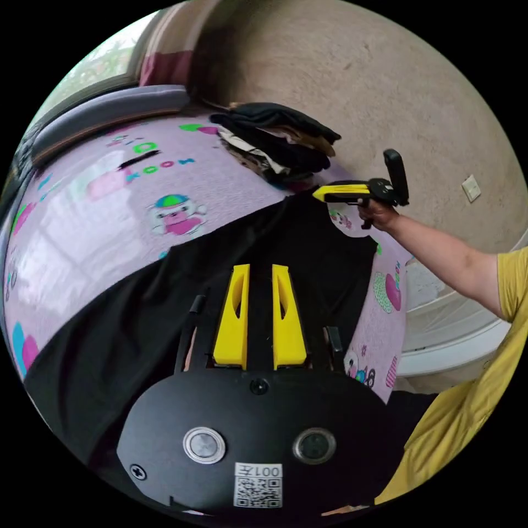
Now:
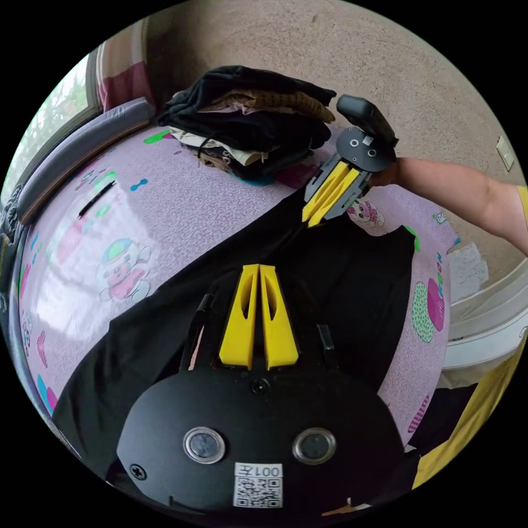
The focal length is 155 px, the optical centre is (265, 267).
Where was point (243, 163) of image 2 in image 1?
[277, 172]
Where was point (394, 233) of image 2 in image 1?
[362, 238]
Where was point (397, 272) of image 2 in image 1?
[363, 260]
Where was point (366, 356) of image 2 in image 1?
[345, 301]
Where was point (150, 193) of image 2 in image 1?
[200, 170]
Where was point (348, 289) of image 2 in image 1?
[332, 259]
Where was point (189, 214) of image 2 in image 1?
[235, 193]
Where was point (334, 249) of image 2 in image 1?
[323, 236]
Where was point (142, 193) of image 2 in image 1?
[191, 168]
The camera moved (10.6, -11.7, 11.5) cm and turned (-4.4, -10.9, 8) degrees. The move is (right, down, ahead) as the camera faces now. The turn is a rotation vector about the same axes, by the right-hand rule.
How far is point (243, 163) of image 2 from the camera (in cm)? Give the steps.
Match in image 1: (277, 172)
Lens distortion: too large to triangulate
Depth by eye ≈ 24.4 cm
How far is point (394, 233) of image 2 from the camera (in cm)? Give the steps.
Match in image 1: (362, 238)
Lens distortion: too large to triangulate
Depth by eye ≈ 33.5 cm
